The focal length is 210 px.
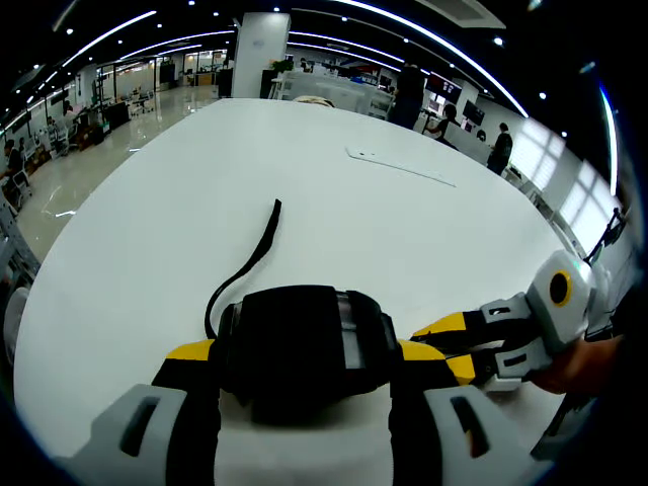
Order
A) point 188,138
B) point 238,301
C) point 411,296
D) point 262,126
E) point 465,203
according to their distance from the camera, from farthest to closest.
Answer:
point 262,126, point 465,203, point 188,138, point 411,296, point 238,301

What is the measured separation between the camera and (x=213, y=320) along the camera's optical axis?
0.450 feet

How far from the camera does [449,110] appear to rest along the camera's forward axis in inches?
84.78

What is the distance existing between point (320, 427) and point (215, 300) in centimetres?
11.8

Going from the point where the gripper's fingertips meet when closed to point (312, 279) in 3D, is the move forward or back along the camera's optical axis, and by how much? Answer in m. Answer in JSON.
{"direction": "forward", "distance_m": 0.065}

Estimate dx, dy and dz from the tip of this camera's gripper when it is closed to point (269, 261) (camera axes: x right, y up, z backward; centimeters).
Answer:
(-4.4, 4.6, -6.9)

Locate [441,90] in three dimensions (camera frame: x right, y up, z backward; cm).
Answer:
(203.6, 254.0, -226.6)

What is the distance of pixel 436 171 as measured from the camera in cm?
48.0

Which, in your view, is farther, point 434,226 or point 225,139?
point 225,139

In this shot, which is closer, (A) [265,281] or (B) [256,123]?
(A) [265,281]

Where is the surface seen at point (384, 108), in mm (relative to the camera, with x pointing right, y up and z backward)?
(1003, 2040, -2521)

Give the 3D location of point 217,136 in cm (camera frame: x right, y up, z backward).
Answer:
(-20.7, 23.4, -36.7)

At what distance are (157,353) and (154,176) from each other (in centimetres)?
26.3

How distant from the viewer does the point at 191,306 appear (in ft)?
0.46

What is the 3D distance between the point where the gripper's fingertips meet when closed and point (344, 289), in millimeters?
72

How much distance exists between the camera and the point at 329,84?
90.1cm

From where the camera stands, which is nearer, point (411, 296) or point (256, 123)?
point (411, 296)

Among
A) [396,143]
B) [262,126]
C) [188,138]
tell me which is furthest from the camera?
[396,143]

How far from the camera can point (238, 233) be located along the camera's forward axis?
0.655ft

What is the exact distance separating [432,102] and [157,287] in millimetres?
3964

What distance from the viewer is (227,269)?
0.558 feet

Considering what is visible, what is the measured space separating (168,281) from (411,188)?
39.1 centimetres

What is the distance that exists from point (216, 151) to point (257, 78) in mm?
4989

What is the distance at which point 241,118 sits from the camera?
1.564ft

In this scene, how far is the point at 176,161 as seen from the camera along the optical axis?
278 millimetres

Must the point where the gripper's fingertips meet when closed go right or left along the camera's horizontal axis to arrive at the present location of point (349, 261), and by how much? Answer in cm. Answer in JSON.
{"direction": "right", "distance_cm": 2.9}

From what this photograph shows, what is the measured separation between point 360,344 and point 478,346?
169mm
